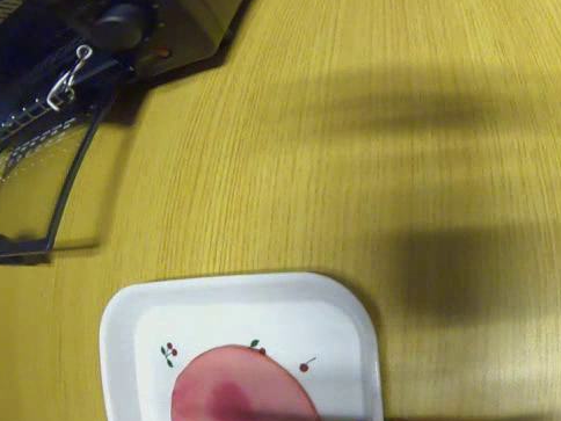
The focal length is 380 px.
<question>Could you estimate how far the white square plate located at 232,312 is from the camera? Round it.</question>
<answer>around 18 cm</answer>
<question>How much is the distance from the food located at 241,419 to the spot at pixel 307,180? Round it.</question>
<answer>around 14 cm</answer>
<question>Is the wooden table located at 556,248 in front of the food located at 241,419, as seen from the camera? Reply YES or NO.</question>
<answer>YES</answer>
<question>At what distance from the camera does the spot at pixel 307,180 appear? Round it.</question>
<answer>around 19 cm</answer>
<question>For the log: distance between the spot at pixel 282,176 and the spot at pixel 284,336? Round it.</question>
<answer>around 9 cm</answer>
